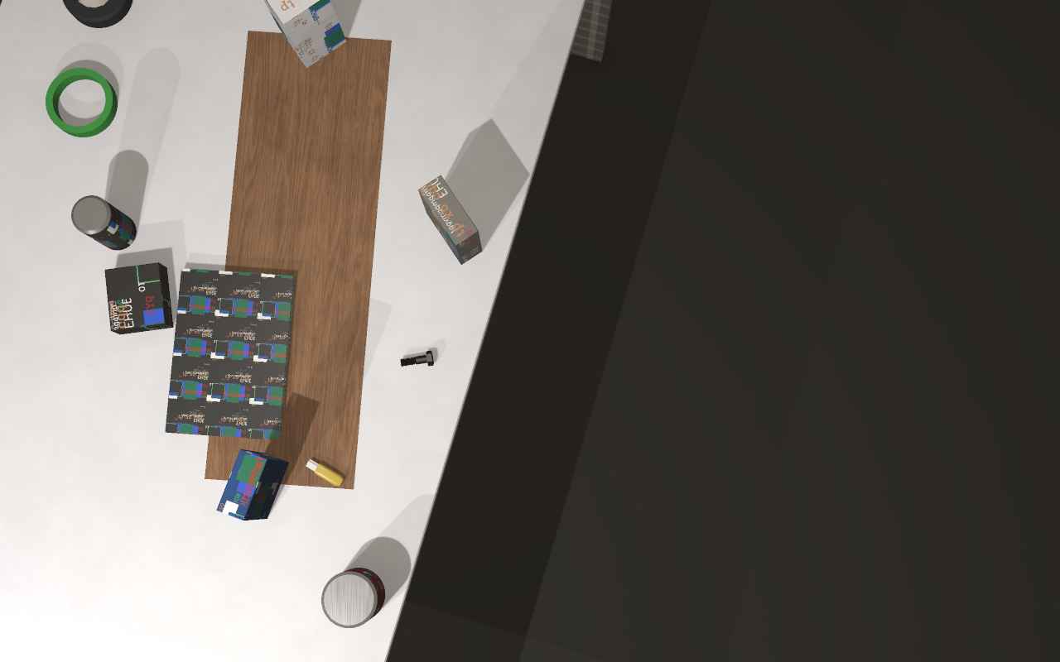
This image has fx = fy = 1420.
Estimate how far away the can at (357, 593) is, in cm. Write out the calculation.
Actual span ~ 8.4 cm
Opposite edges: (325, 615), (379, 579)
Span in the image = sqrt((379 - 325)**2 + (615 - 579)**2) = 65 px
Depth = focal length * actual span / span in the image = 1420 * 8.4 / 65 = 183.5 cm
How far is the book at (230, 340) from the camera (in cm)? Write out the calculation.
Actual span ~ 23.2 cm
Opposite edges: (222, 436), (237, 272)
Span in the image = sqrt((237 - 222)**2 + (436 - 272)**2) = 165 px
Depth = focal length * actual span / span in the image = 1420 * 23.2 / 165 = 199.7 cm
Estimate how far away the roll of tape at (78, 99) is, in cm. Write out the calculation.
Actual span ~ 10.3 cm
Opposite edges: (56, 77), (106, 127)
Span in the image = sqrt((106 - 56)**2 + (127 - 77)**2) = 71 px
Depth = focal length * actual span / span in the image = 1420 * 10.3 / 71 = 206.0 cm
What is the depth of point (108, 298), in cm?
198.0
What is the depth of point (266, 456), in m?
1.91
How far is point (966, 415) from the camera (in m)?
2.94
